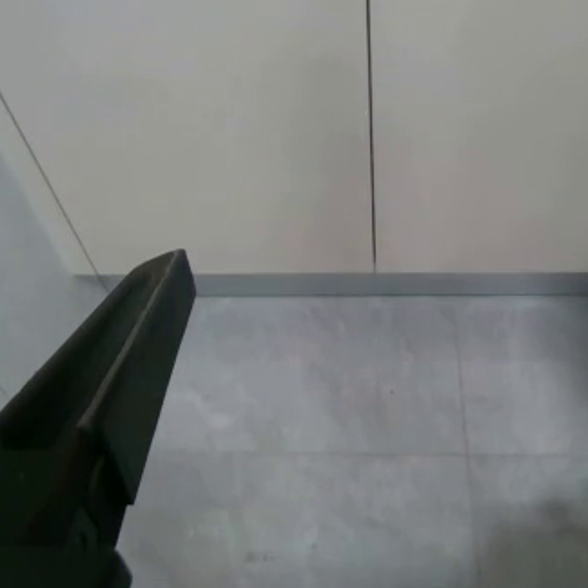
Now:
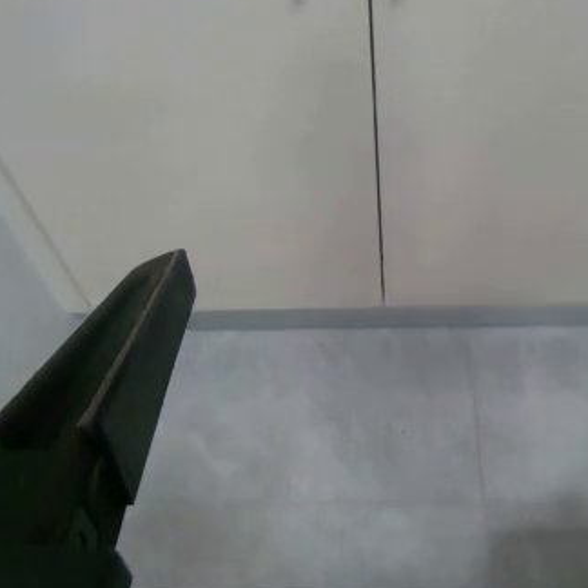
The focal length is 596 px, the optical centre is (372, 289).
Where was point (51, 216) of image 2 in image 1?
[61, 176]
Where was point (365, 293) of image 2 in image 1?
[357, 261]
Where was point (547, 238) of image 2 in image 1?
[529, 206]
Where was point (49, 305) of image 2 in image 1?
[55, 265]
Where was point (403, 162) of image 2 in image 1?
[396, 128]
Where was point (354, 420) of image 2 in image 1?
[346, 380]
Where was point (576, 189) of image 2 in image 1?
[556, 158]
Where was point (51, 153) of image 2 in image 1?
[65, 113]
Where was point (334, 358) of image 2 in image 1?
[327, 324]
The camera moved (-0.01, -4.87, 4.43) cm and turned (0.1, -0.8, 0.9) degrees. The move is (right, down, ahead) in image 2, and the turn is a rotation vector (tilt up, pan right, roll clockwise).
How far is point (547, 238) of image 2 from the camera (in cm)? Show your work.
Match in image 1: (529, 206)
Lens distortion: small
Without the rotation = (529, 206) rotated by (-0.1, 0.8, -0.9) degrees = (537, 204)
Disparity in y = 204 - 238 = -34 px
Pixels from centre = 204 - 289 = -85 px
Depth = (focal length · move down - pixels from centre · move ahead) / disparity = (596 · (-4.87) - (-85) · 4.43) / (-34) = (-2902.52 - (-376.55)) / (-34) = -2525.97 / (-34) = 74.3 cm
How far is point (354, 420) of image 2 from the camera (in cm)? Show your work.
Match in image 1: (346, 380)
Lens distortion: small
Without the rotation = (346, 380) rotated by (-0.1, 0.8, -0.9) degrees = (356, 381)
Disparity in y = 381 - 420 = -39 px
Pixels from centre = 381 - 289 = 92 px
Depth = (focal length · move down - pixels from centre · move ahead) / disparity = (596 · (-4.87) - 92 · 4.43) / (-39) = (-2902.52 - 407.56) / (-39) = -3310.08 / (-39) = 84.9 cm
